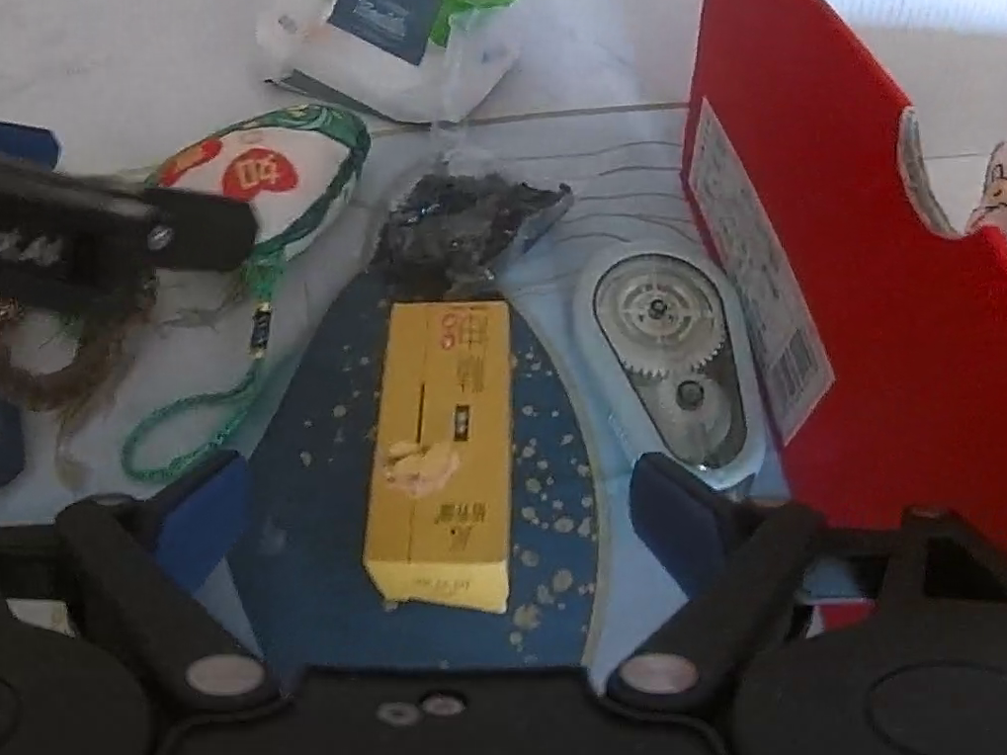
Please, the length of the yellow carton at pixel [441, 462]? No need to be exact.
7 centimeters.
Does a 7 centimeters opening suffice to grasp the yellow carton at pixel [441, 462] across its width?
Yes.
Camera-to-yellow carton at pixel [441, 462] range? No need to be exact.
16 centimeters.
